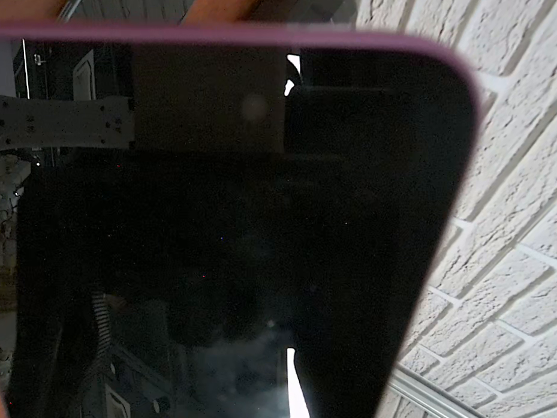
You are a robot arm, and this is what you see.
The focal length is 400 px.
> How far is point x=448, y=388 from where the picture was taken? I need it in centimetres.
Approximately 81.4 cm
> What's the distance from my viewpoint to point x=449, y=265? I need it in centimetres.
Approximately 60.3 cm
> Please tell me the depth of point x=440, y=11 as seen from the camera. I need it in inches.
Approximately 15.6 in
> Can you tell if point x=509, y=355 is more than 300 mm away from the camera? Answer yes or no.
Yes
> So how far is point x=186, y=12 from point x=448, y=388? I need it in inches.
Approximately 30.9 in
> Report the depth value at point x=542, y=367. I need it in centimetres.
Approximately 64.7 cm
